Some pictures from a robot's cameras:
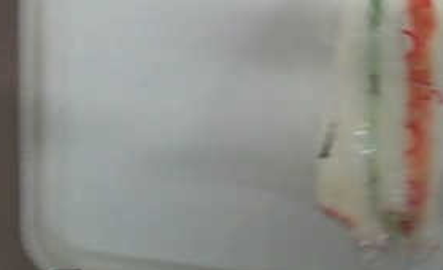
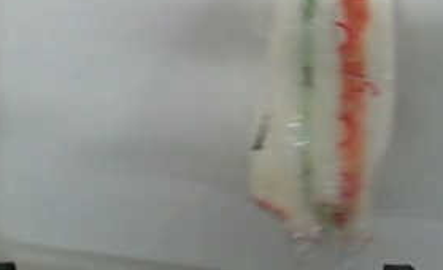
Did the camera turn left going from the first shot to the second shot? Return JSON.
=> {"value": "no"}
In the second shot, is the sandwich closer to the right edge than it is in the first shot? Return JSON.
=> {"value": "no"}
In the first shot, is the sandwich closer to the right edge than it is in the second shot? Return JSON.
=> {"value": "yes"}
